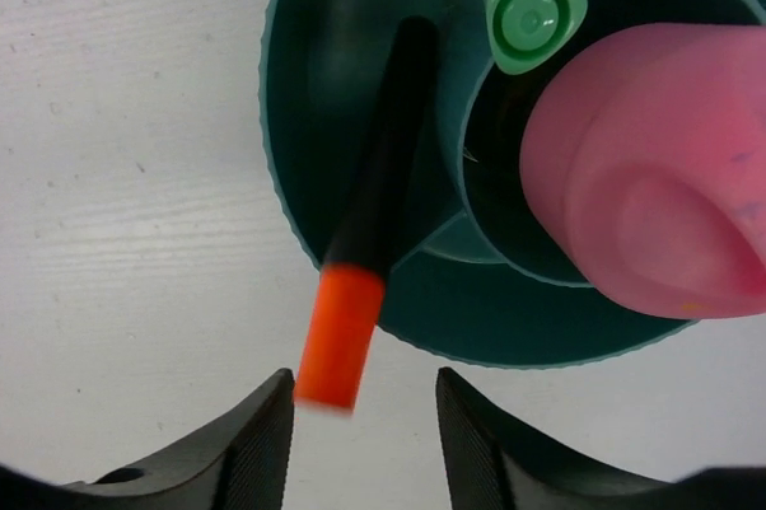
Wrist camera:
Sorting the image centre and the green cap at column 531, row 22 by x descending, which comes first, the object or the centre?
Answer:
the object
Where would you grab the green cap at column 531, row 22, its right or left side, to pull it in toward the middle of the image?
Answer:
left
